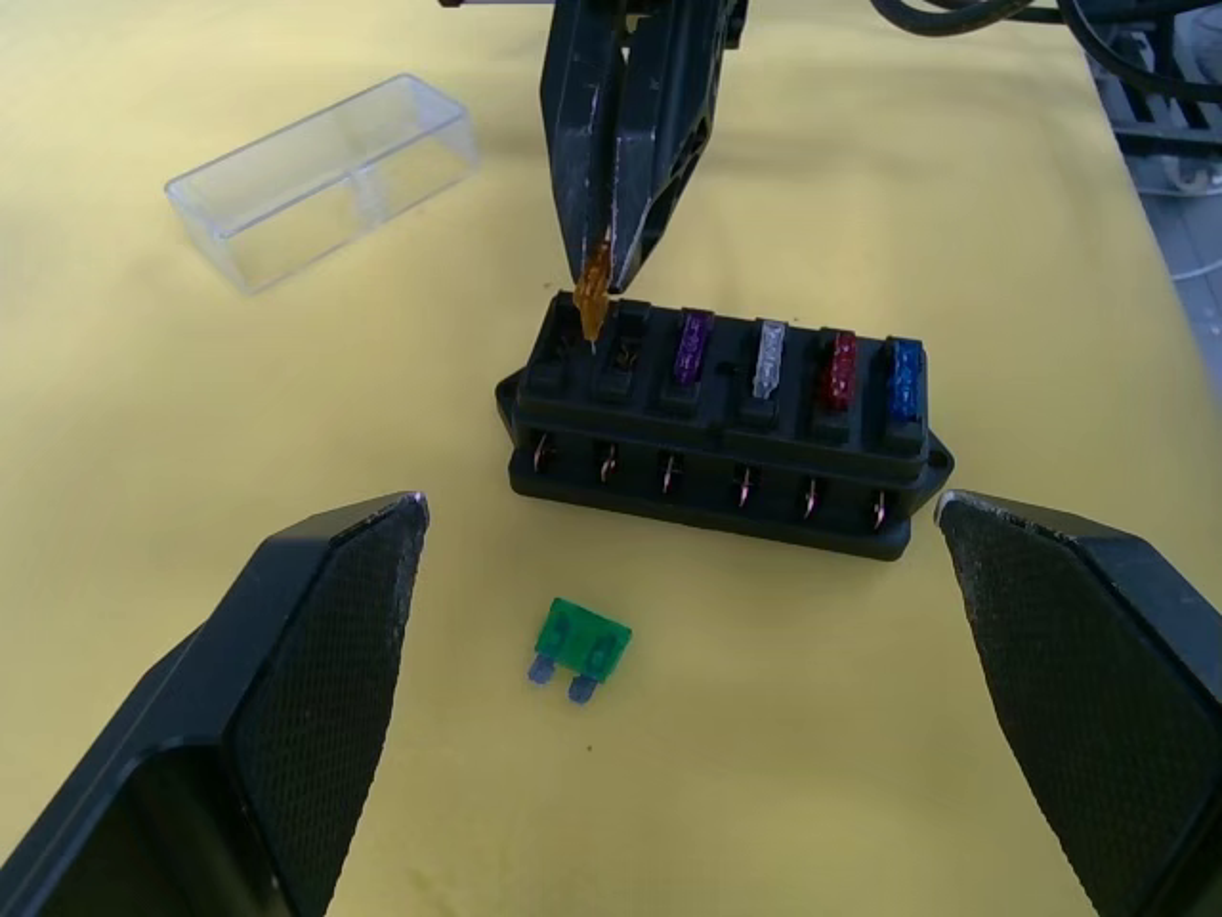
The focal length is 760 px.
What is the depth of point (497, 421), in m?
0.21
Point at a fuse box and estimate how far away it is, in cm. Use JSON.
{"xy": [760, 428], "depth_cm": 17.0}
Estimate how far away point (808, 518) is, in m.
0.18
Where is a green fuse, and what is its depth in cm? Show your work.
Location: (579, 639)
Opposite edges: (539, 637), (614, 670)
Size in pixels = √((614 − 539)² + (670 − 637)²) = 82 px
True size ≈ 1.8 cm
Depth = focal length × true size / size in pixels = 760 × 1.8 / 82 = 16.7 cm
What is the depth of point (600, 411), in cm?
17.2
